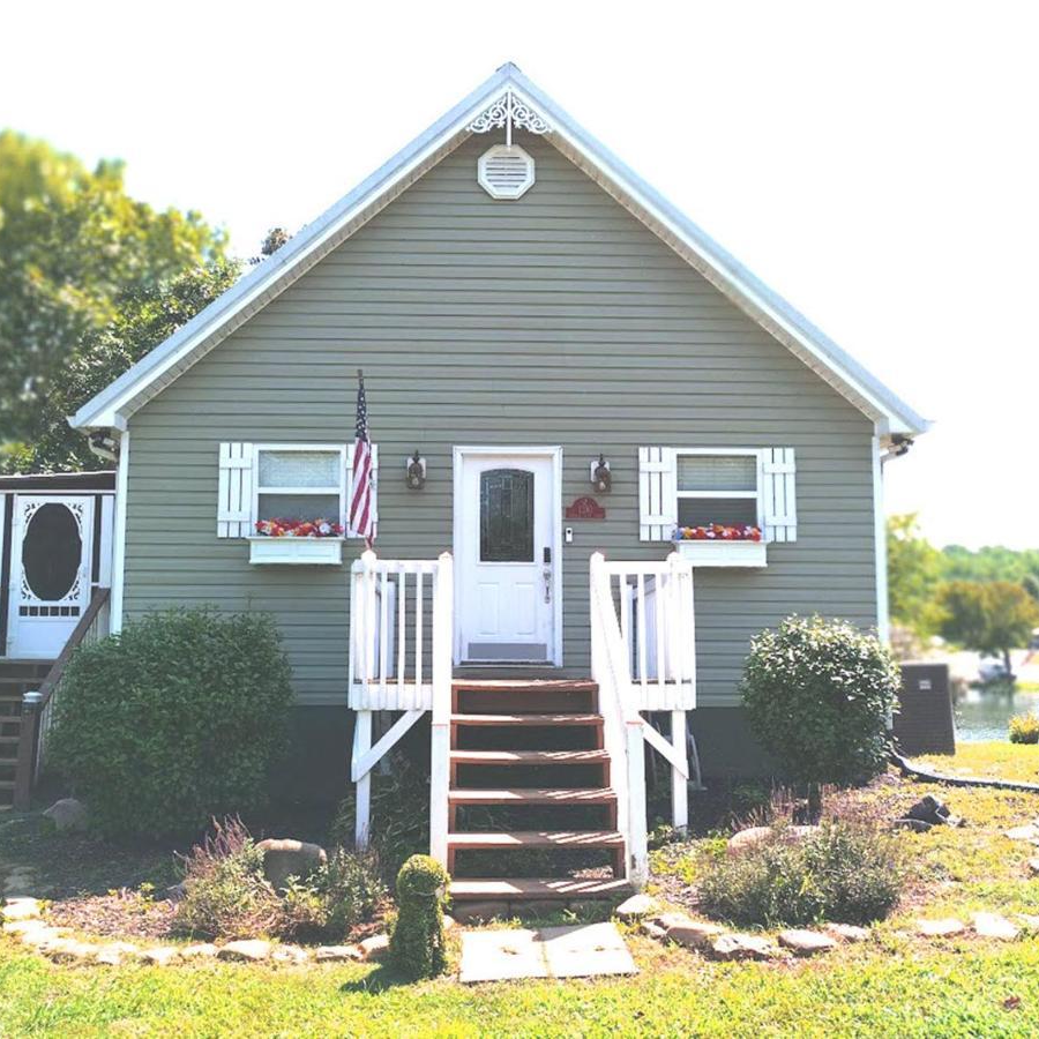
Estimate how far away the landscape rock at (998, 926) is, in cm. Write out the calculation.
Endpoints: (970, 922), (1020, 932)
Physical span ~ 26.3 cm
Span in pixels = sqrt((1020 - 970)**2 + (932 - 922)**2) = 51 px
Focal length ~ 1050 px
Distance = focal length * physical span / span in pixels = 1050 * 26.3 / 51 = 541.5 cm
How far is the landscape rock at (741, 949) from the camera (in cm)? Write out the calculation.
Endpoints: (709, 949), (782, 951)
Physical span ~ 37.0 cm
Span in pixels = sqrt((782 - 709)**2 + (951 - 949)**2) = 73 px
Distance = focal length * physical span / span in pixels = 1050 * 37.0 / 73 = 532.2 cm
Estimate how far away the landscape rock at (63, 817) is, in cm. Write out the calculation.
Endpoints: (43, 813), (87, 813)
Physical span ~ 34.2 cm
Span in pixels = 87 - 43 = 44 px
Distance = focal length * physical span / span in pixels = 1050 * 34.2 / 44 = 816.1 cm
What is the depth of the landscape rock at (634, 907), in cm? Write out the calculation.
Endpoints: (614, 915), (656, 900)
Physical span ~ 25.7 cm
Span in pixels = sqrt((656 - 614)**2 + (915 - 900)**2) = 45 px
Distance = focal length * physical span / span in pixels = 1050 * 25.7 / 45 = 599.7 cm
